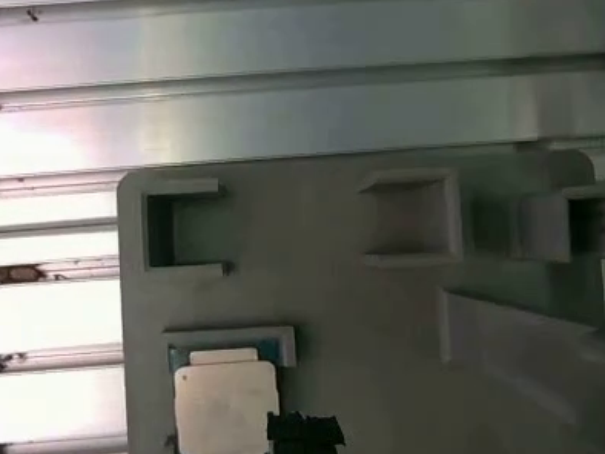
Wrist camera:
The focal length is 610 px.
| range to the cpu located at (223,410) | 25.5 cm |
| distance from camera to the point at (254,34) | 27.9 cm |
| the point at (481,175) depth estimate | 28.1 cm |
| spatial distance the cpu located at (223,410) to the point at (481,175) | 15.5 cm |
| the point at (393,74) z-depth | 28.5 cm |
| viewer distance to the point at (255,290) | 27.1 cm |
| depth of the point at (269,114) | 27.8 cm |
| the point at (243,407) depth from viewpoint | 25.5 cm |
